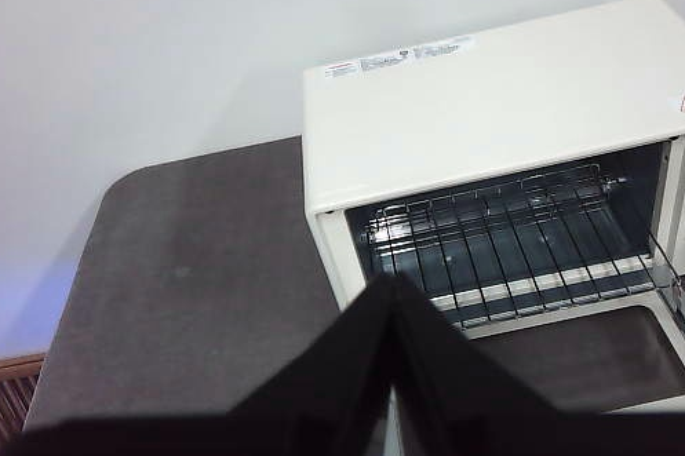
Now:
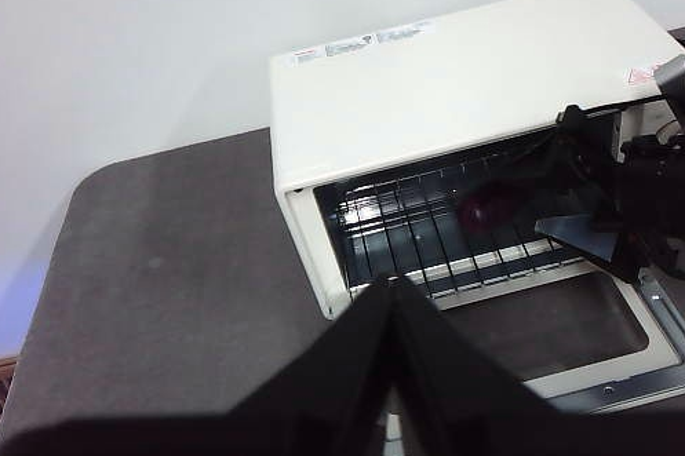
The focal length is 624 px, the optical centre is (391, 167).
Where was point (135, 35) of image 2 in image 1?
[171, 41]
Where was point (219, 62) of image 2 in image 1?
[253, 70]
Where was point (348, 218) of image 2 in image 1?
[377, 236]
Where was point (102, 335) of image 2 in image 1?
[127, 345]
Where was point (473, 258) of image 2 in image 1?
[507, 284]
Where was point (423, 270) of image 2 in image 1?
[454, 295]
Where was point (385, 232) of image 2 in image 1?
[415, 251]
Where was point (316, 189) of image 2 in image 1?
[347, 211]
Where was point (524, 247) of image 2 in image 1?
[561, 275]
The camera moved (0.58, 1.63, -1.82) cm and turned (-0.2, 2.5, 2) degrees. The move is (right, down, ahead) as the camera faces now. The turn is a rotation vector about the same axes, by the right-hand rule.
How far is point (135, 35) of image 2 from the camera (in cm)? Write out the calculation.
In image 1: (171, 41)
Lens distortion: small
With the camera's turn undone = (171, 41) rotated by (0.2, -2.5, -2) degrees = (135, 45)
Shift in y = 45 - 35 = 10 px
Pixels from centre = 45 - 167 = -122 px
Depth = (focal length * move down - pixels from centre * move ahead) / shift = (624 * 1.63 - (-122) * (-1.82)) / 10 = (1017.12 - 222.04) / 10 = 795.08 / 10 = 79.5 cm
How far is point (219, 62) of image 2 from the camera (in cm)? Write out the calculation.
In image 1: (253, 70)
Lens distortion: small
With the camera's turn undone = (253, 70) rotated by (0.2, -2.5, -2) degrees = (221, 72)
Shift in y = 72 - 62 = 10 px
Pixels from centre = 72 - 167 = -95 px
Depth = (focal length * move down - pixels from centre * move ahead) / shift = (624 * 1.63 - (-95) * (-1.82)) / 10 = (1017.12 - 172.9) / 10 = 844.22 / 10 = 84.4 cm
